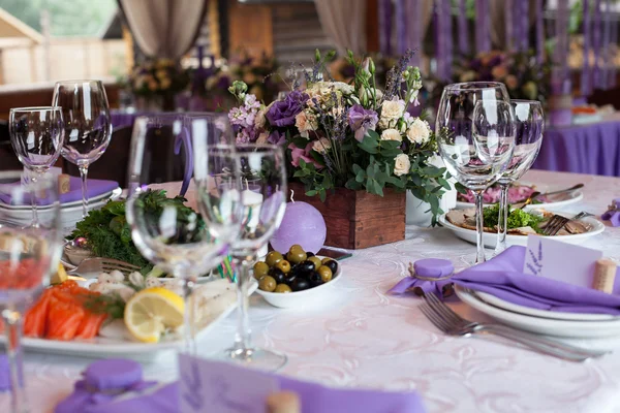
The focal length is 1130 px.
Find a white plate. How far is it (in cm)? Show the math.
Pixel: (523, 240)
Edges: (442, 225), (603, 229)
Span in pixels = sqrt((603 - 442)^2 + (229 - 225)^2) = 161 px
Real span ≈ 20.8 cm
Distance = focal length * real span / span in pixels = 1130 * 20.8 / 161 = 146.0 cm
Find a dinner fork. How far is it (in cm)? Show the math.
Pixel: (502, 330)
Edges: (420, 308), (606, 353)
Span in pixels = sqrt((606 - 420)^2 + (353 - 308)^2) = 191 px
Real span ≈ 19.4 cm
Distance = focal length * real span / span in pixels = 1130 * 19.4 / 191 = 114.8 cm
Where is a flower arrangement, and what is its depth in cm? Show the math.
Pixel: (348, 131)
Edges: (233, 108), (435, 152)
Span in pixels = sqrt((435 - 233)^2 + (152 - 108)^2) = 207 px
Real span ≈ 26.7 cm
Distance = focal length * real span / span in pixels = 1130 * 26.7 / 207 = 145.8 cm
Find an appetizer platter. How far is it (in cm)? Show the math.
Pixel: (517, 225)
Edges: (440, 223), (603, 229)
Span in pixels = sqrt((603 - 440)^2 + (229 - 223)^2) = 163 px
Real span ≈ 21.7 cm
Distance = focal length * real span / span in pixels = 1130 * 21.7 / 163 = 150.4 cm
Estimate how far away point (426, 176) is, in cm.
147.5
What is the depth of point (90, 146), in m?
1.487
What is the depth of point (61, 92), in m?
1.480
